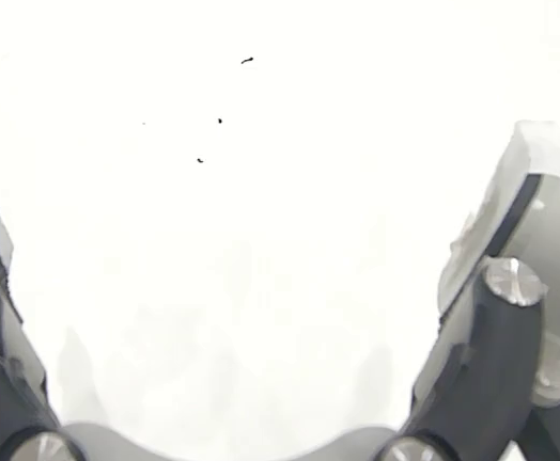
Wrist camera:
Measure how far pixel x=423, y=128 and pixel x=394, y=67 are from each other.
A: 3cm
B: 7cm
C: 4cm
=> C
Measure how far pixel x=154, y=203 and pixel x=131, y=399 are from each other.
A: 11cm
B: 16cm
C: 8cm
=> C
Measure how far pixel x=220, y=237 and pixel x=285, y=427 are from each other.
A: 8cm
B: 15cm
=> A
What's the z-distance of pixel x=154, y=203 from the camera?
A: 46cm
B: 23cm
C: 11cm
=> B
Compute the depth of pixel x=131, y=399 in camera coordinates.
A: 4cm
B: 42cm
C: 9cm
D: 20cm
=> D
